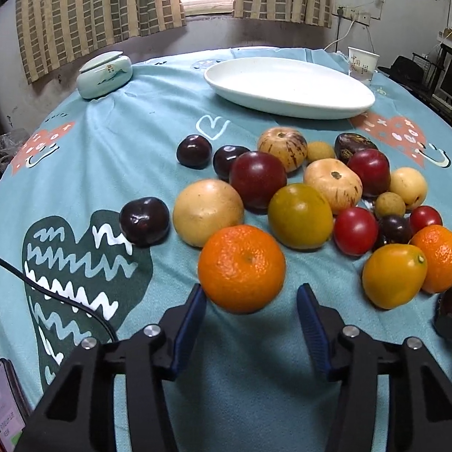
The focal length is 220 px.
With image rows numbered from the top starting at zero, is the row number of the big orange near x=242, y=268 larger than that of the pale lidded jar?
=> yes
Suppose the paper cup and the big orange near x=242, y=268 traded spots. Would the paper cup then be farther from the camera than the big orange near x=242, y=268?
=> no
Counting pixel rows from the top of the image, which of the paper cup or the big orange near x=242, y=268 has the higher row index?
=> the big orange
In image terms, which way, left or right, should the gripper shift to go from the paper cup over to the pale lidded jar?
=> left
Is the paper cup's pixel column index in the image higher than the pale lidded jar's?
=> yes
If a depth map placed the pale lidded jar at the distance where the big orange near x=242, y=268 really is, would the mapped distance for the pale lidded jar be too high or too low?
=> too low
